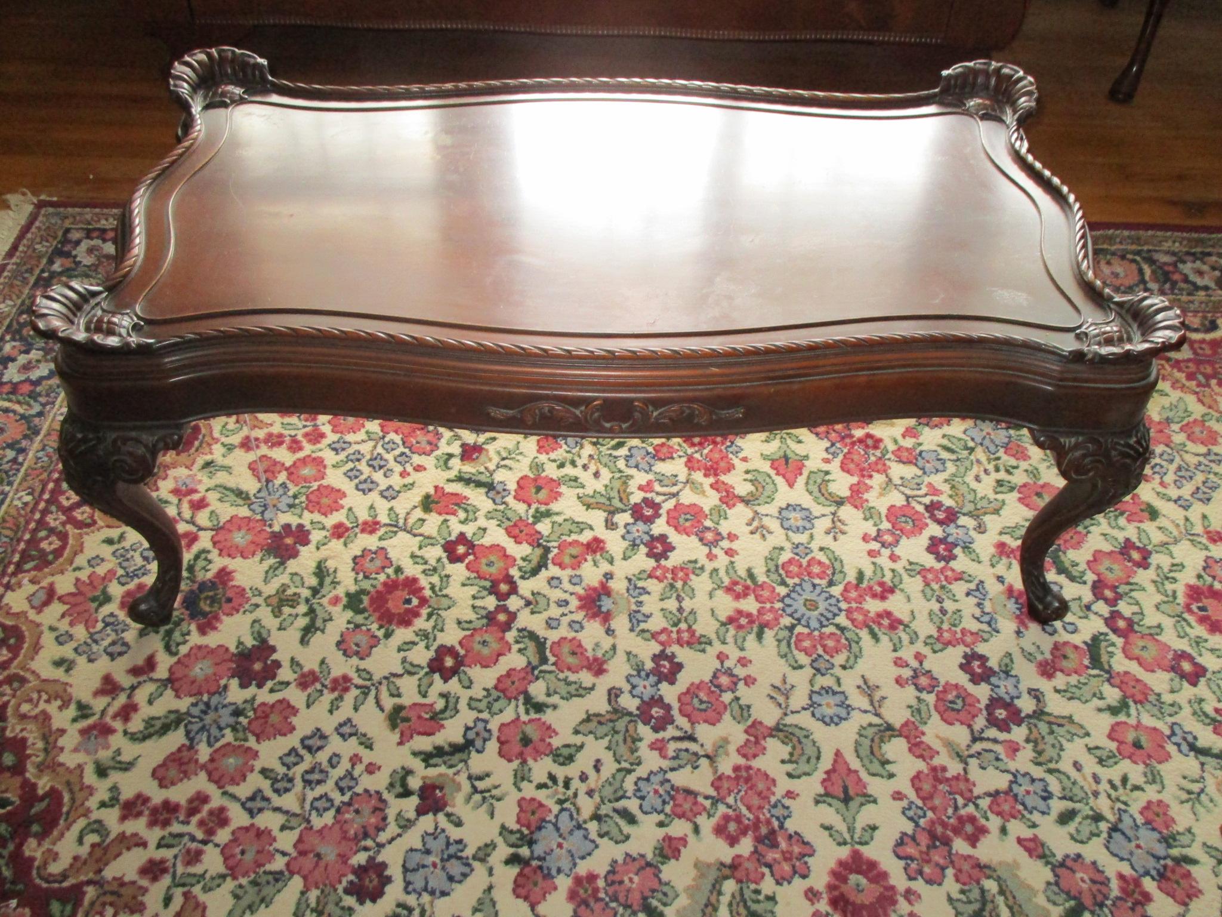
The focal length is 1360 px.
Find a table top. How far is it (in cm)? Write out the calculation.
Location: (605, 220)
Opposite edges: (135, 212), (1161, 306)
Size in the image = sqrt((1161 - 135)**2 + (306 - 212)**2) = 1030 px
Real size ~ 100.0 cm
Depth = focal length * real size / size in the image = 1360 * 100.0 / 1030 = 132.0 cm
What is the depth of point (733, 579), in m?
1.47
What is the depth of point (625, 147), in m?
1.44
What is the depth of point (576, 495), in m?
1.56
